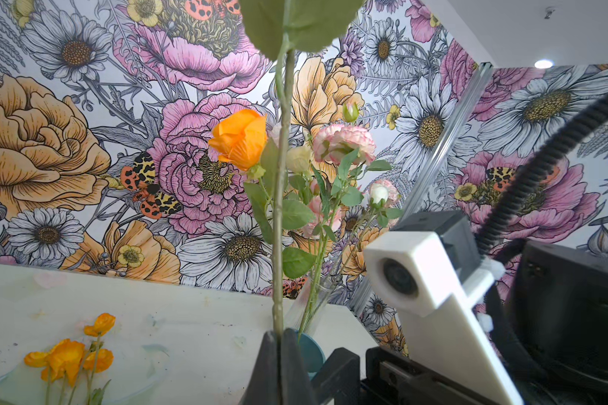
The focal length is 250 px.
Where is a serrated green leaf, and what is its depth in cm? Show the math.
Location: (297, 261)
Edges: (289, 277), (301, 250)
Apparent span = √((301 − 289)² + (277 − 250)²) = 30 px
Physical span ≈ 3.3 cm
Distance = focal length × physical span ÷ apparent span = 250 × 3.3 ÷ 30 = 27.5 cm
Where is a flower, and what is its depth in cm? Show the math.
Location: (34, 158)
Edges: (14, 216), (33, 80)
Apparent span = √((33 − 14)² + (216 − 80)²) = 137 px
Physical span ≈ 26.0 cm
Distance = focal length × physical span ÷ apparent span = 250 × 26.0 ÷ 137 = 47.4 cm
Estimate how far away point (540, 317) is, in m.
0.14
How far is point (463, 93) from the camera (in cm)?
87.4
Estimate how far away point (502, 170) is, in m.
0.75
